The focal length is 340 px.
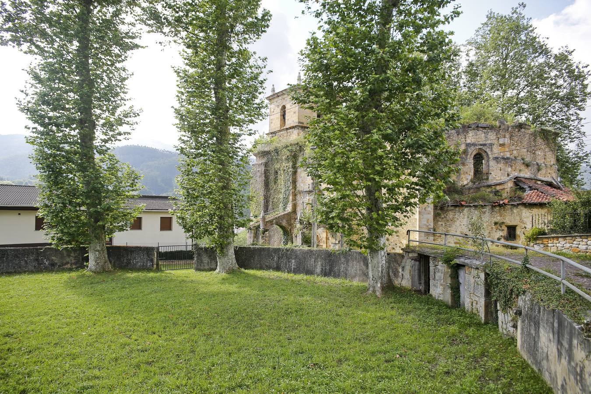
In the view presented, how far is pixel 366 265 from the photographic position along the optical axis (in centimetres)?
1280

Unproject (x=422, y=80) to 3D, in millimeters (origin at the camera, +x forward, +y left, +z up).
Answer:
(9867, -3714, 3406)

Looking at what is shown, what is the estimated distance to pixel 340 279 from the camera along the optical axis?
13.6 metres

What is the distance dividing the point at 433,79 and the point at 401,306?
6.72 m

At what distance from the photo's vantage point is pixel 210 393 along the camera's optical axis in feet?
15.7

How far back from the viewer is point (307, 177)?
88.6 ft

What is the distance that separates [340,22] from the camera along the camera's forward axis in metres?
10.4

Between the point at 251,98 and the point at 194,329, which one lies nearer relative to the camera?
the point at 194,329

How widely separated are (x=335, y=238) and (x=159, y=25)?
13794mm

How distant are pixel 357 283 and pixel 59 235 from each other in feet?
42.5

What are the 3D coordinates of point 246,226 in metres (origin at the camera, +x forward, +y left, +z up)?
(15.41, 2.23, -1.37)

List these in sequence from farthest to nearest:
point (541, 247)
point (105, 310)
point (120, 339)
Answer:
1. point (541, 247)
2. point (105, 310)
3. point (120, 339)

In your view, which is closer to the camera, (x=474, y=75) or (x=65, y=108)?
(x=65, y=108)

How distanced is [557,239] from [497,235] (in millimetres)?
4404

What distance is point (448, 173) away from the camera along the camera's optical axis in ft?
32.3

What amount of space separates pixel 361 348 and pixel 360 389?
150 cm

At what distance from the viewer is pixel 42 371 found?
5.34m

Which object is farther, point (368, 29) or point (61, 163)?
point (61, 163)

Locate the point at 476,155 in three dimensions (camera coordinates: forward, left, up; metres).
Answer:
(21.00, -11.32, 2.58)

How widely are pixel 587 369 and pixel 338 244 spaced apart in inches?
557

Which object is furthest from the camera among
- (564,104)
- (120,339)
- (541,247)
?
(564,104)

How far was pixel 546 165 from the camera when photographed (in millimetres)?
21375

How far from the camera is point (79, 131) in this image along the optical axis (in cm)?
1477
